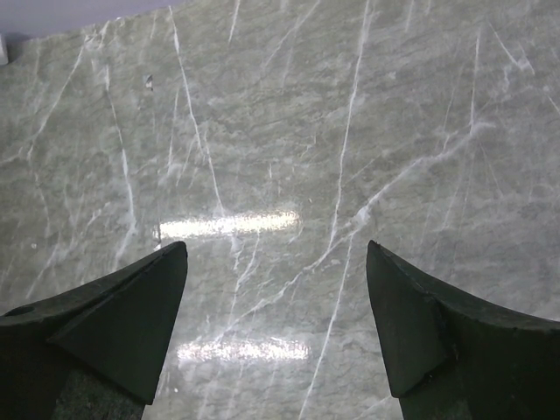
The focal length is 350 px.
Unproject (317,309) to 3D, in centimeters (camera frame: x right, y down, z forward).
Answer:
(3.1, 10.4, 35.4)

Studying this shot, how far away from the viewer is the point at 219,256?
1.246 feet

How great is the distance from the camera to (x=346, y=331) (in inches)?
13.63

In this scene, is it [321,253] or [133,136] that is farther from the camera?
[133,136]

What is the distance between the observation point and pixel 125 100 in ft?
1.363

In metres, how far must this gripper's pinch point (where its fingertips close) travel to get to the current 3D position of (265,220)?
0.222

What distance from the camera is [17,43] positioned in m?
0.456

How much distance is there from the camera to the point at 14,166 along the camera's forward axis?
447 millimetres

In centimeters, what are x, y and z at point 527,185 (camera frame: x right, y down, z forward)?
(22.4, -2.2, 31.8)

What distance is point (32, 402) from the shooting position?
0.064m

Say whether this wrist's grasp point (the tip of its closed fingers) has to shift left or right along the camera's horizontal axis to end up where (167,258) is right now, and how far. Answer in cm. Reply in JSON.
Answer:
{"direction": "left", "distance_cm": 3.8}

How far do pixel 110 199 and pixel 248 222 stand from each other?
6.99 inches

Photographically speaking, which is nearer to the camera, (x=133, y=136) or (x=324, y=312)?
(x=324, y=312)

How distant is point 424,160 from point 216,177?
220 mm

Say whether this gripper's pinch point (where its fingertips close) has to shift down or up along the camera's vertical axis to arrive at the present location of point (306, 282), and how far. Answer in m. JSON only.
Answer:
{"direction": "down", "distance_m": 0.058}

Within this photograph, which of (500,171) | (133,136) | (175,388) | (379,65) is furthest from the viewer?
(133,136)

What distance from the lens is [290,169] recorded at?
14.46 inches

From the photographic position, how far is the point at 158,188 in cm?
40.0

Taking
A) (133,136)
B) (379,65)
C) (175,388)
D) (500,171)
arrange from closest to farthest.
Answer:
1. (500,171)
2. (379,65)
3. (175,388)
4. (133,136)

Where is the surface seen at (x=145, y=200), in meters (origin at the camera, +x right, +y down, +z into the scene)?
(-0.166, -0.009, 0.403)

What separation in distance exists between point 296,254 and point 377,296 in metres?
0.234

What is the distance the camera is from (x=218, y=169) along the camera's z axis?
385 mm

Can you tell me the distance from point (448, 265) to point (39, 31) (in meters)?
0.563

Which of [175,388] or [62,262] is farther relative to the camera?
[62,262]

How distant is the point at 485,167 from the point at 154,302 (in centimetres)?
32.4

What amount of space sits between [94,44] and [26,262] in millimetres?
290

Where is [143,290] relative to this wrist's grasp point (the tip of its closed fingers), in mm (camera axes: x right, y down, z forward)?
(-39, 7, -44)
